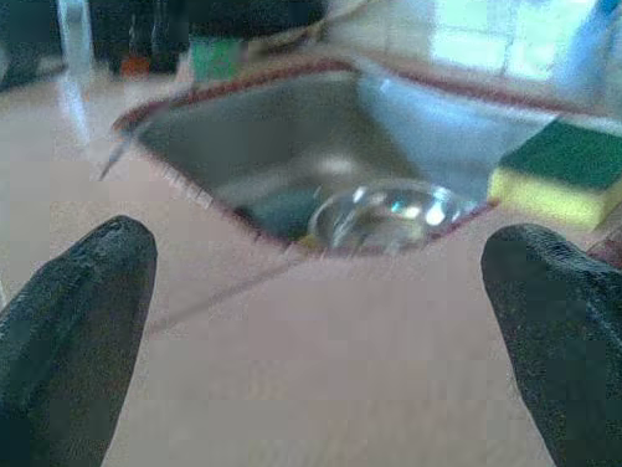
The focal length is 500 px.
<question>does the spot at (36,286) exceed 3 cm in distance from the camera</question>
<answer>yes</answer>
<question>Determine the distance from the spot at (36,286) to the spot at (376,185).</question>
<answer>45.9 cm</answer>
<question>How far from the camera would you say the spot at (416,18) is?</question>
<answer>64.7 cm</answer>
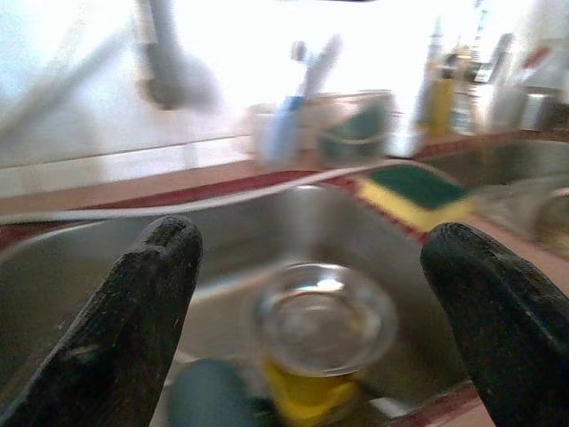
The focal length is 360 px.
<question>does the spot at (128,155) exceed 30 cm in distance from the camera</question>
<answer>yes</answer>
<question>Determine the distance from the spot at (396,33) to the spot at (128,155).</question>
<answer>37.6 cm</answer>
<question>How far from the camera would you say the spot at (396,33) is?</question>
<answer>46.1 cm</answer>
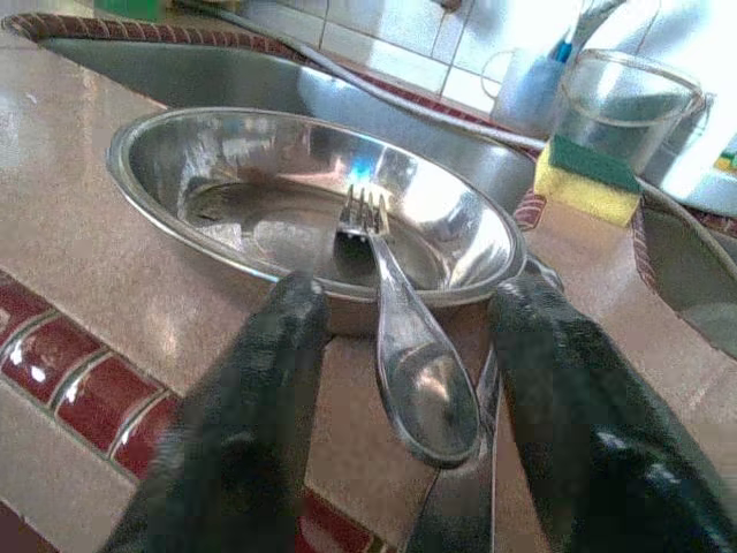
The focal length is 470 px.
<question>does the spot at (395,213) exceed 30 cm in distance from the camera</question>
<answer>no</answer>
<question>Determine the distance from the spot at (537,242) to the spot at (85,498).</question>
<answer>22.8 cm</answer>
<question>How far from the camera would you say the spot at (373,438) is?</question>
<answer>11.3 cm</answer>
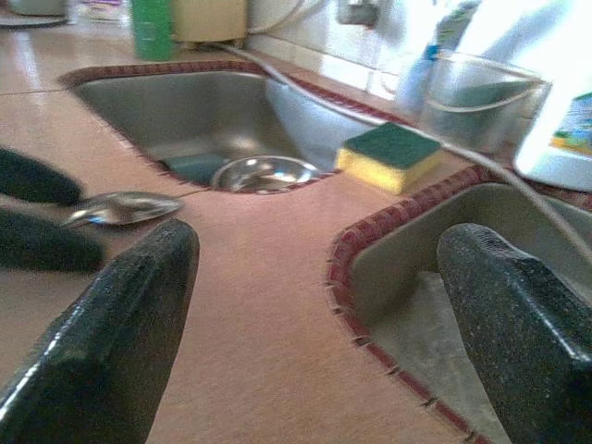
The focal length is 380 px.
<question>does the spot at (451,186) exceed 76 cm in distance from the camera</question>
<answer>no</answer>
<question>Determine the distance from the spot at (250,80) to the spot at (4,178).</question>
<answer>50.0 cm</answer>
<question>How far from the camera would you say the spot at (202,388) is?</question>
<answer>15.6 cm</answer>
